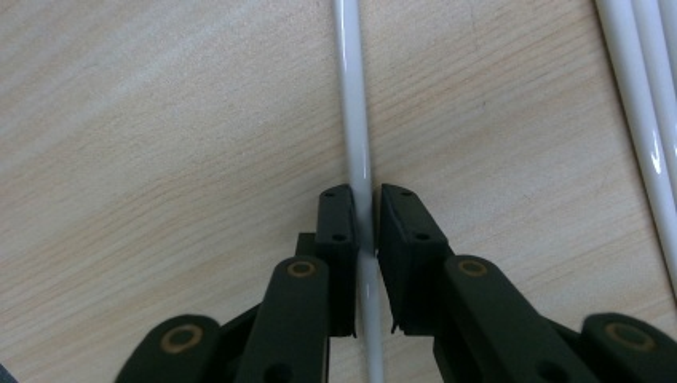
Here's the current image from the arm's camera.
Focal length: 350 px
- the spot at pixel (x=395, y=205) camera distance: 83 millimetres
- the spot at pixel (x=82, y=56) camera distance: 95 millimetres
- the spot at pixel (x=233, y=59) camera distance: 96 millimetres
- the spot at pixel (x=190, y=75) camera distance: 97 millimetres
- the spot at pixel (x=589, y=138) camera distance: 104 millimetres
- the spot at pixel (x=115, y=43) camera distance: 95 millimetres
